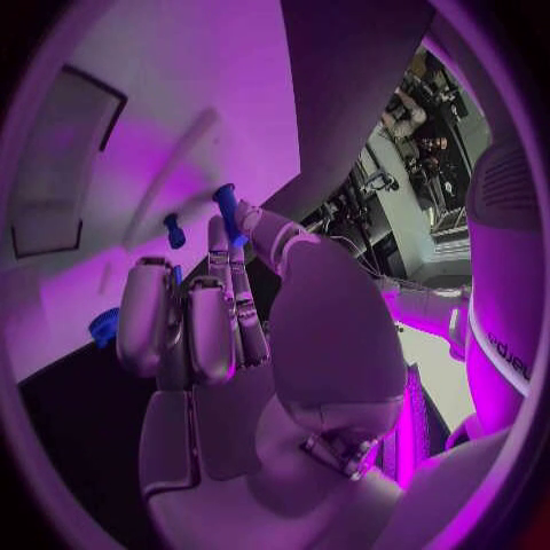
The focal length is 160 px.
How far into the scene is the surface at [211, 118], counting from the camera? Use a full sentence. The camera sees the surface at [211, 118] at a depth of 6.7 cm.
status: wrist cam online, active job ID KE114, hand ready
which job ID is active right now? Job KE114
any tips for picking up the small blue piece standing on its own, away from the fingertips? Pinch it gently between the thumb and a fingertip, taking care not to knock it over.
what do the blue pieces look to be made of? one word Plastic
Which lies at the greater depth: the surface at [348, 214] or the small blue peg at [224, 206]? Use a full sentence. Of the pair the surface at [348, 214] and the small blue peg at [224, 206], the one farther out is the surface at [348, 214].
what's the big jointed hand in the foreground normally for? It's a robot hand, used for grasping and manipulating objects.
